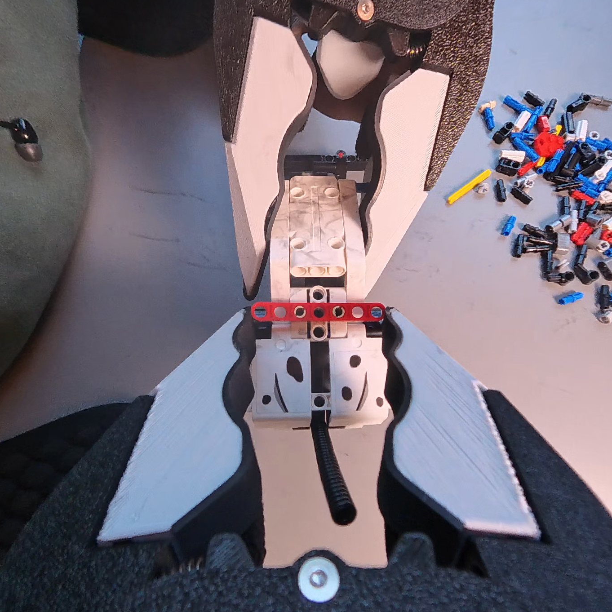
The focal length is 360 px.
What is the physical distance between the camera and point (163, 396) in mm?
90

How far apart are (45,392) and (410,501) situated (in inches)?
10.24

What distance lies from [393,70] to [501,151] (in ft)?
0.51

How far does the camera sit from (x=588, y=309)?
0.23 meters

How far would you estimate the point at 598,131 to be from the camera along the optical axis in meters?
0.28

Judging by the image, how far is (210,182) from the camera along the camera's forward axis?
0.29m

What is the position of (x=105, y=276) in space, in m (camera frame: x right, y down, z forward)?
(-0.140, -0.017, 0.266)

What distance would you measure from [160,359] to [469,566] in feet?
0.74

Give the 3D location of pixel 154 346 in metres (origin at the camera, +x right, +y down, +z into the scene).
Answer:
(-0.101, 0.030, 0.247)

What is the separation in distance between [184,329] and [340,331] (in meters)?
0.14

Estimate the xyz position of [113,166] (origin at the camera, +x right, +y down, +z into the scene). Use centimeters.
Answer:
(-14.4, -10.2, 29.6)

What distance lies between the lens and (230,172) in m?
0.15

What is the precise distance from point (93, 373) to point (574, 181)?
35.9cm

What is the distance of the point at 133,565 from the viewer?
54 millimetres

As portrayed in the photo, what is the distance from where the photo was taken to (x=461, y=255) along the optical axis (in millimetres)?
255

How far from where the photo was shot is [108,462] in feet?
0.24

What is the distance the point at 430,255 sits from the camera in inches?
10.08
